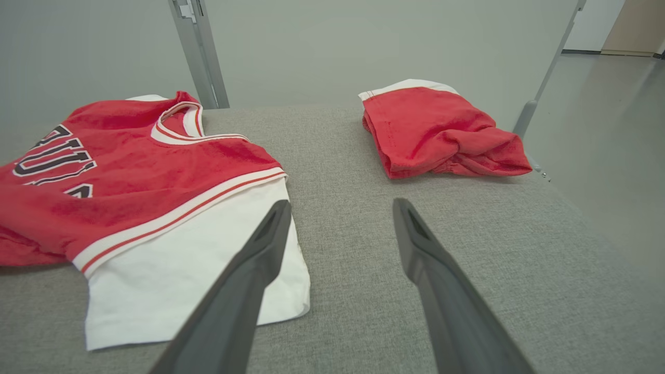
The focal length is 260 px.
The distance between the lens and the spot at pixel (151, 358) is 139mm.
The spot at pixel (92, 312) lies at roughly 149mm from the camera.
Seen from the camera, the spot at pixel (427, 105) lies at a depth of 301mm.
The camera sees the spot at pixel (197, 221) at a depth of 197mm.
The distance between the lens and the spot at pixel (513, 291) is 177mm.
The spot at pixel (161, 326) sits 149mm from the camera.
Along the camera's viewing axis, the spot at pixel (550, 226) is 226mm out.
